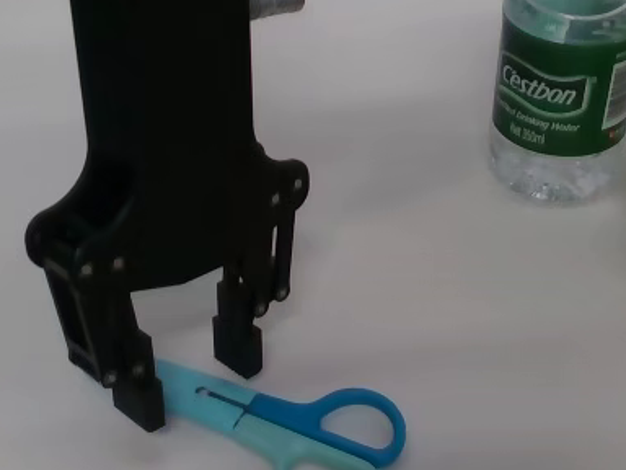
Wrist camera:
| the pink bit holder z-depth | not in the image |
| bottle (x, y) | x=574, y=44 |
